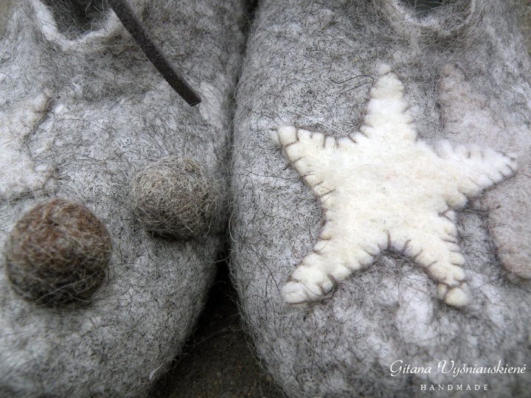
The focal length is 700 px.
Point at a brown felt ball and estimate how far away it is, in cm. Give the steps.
Pixel: (57, 253)
Edge pixels: (19, 293), (94, 215)
Size in pixels = √((94 − 19)² + (293 − 215)²) = 108 px
True size ≈ 2.8 cm
Distance = focal length × true size ÷ size in pixels = 700 × 2.8 ÷ 108 = 18.1 cm
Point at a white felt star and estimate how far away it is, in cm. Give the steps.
Pixel: (387, 196)
Edge pixels: (283, 287), (511, 156)
Size in pixels = √((511 − 283)² + (287 − 156)²) = 263 px
True size ≈ 7.6 cm
Distance = focal length × true size ÷ size in pixels = 700 × 7.6 ÷ 263 = 20.2 cm
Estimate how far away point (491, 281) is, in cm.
19.4
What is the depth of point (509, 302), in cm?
19.1
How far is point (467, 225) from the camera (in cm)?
20.1
